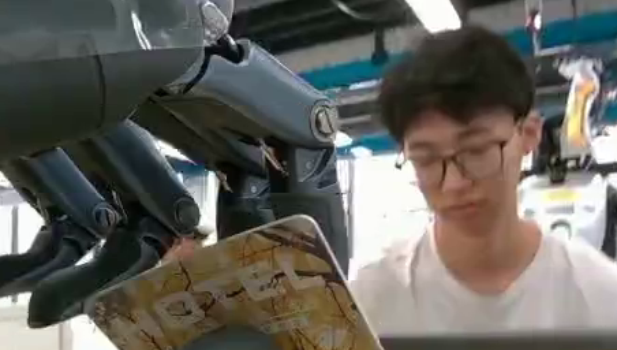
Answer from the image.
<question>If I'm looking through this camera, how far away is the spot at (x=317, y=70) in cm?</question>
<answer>359.9 centimetres</answer>
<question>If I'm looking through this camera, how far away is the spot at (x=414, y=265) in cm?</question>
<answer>78.3 centimetres</answer>
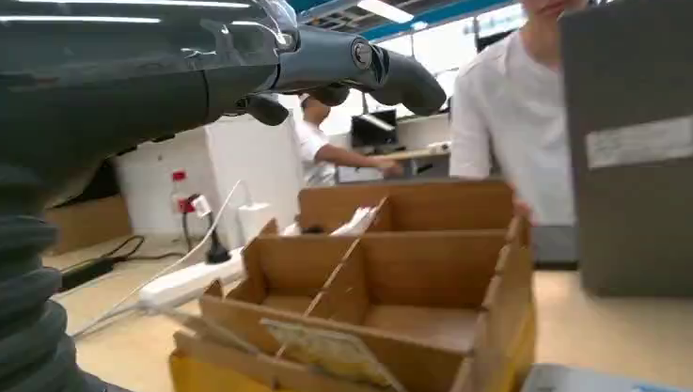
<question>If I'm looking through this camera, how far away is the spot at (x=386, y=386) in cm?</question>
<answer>17.1 centimetres</answer>
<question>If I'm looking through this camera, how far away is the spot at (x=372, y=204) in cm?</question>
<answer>32.6 centimetres</answer>
